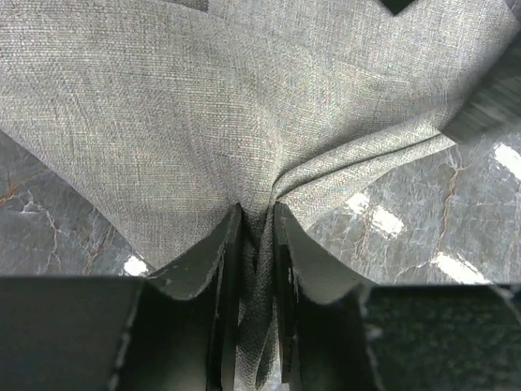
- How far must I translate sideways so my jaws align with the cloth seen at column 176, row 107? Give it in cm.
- Left by 3.0 centimeters
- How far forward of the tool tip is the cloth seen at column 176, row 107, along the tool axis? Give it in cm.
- 2.5 centimeters
